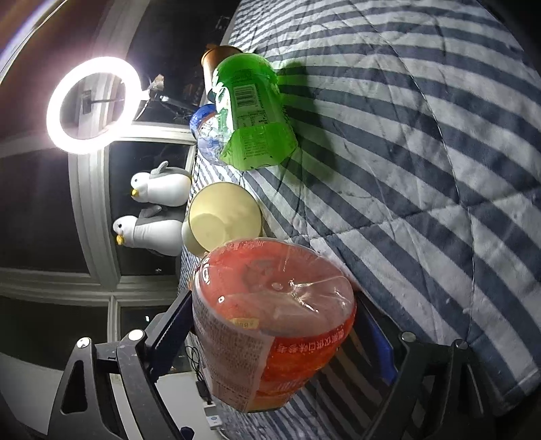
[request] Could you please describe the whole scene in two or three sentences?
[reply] A black gripper is holding an orange-red container with a pale label over a striped, quilted cloth. Beyond it are a pale round-topped item, a bright green item and a few other objects lined up near the edge of the cloth. On the left, two white plush birds with yellow beaks and a glowing ring light stand out against dark window-like panels.
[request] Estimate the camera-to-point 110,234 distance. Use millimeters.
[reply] 648
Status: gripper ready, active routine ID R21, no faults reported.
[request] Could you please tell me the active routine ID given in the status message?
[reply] R21
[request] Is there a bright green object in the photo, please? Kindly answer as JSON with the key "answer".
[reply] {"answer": "yes"}
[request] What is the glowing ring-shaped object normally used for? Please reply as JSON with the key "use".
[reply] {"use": "providing even lighting for photos or videos"}
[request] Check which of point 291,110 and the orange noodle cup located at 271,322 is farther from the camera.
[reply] point 291,110
